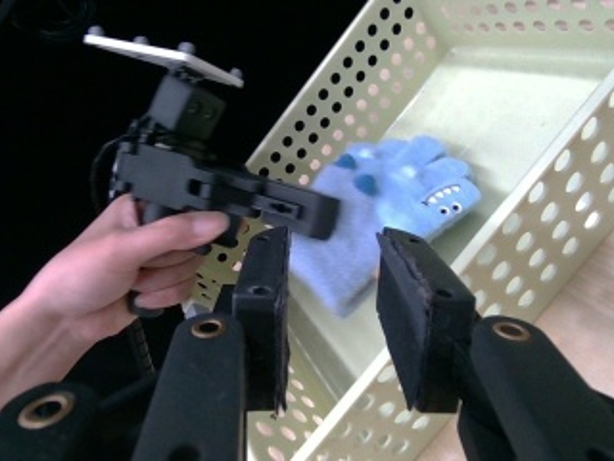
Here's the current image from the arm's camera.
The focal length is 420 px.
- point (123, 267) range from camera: 23 centimetres
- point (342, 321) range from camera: 29 centimetres
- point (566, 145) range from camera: 15 centimetres
